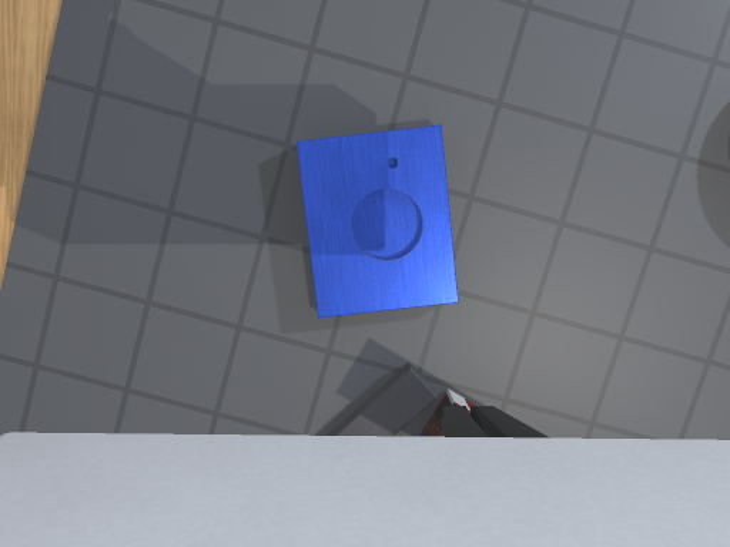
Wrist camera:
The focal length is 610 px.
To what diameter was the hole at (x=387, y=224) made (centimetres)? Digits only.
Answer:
3
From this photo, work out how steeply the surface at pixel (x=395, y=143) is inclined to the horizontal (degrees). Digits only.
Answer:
0
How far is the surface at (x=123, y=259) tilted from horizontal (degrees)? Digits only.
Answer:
0
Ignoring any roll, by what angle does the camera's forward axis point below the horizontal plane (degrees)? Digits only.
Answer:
83
